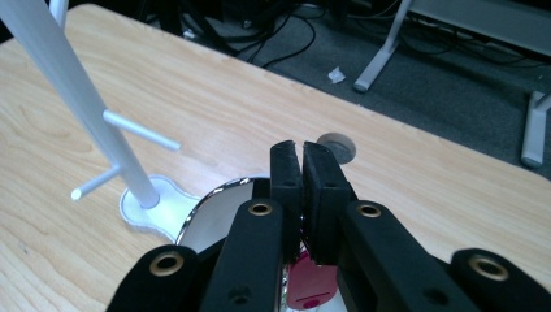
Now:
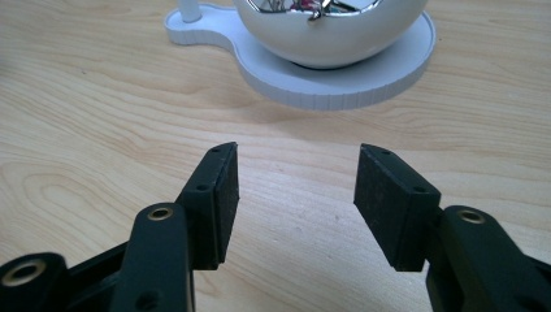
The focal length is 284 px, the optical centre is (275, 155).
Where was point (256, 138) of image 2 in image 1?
out of view
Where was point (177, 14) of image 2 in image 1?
[132, 193]
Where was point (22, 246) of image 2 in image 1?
out of view
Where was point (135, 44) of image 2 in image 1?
[88, 215]
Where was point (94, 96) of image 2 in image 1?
[29, 297]
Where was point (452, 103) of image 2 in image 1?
out of view
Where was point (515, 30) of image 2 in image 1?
hidden
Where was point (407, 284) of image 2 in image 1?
out of view
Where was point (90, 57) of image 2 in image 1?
[36, 224]
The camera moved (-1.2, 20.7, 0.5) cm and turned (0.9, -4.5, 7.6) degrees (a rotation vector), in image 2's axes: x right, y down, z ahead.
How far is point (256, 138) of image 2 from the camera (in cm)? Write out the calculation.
Match in image 1: out of view, so can't triangulate
Depth by eye ≈ 20.1 cm
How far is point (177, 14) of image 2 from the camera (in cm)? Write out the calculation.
Match in image 1: (132, 193)
Lens distortion: small
Without the rotation = (132, 193) rotated by (-0.9, 4.5, -7.6) degrees = (165, 213)
Shift in y = 213 − 14 = 199 px
Pixels from centre = 213 − 155 = 58 px
Depth = (focal length × move down − pixels from centre × move ahead) / shift = (284 × 20.7 − 58 × 0.5) / 199 = (5878.8 − 29) / 199 = 5849.8 / 199 = 29.4 cm
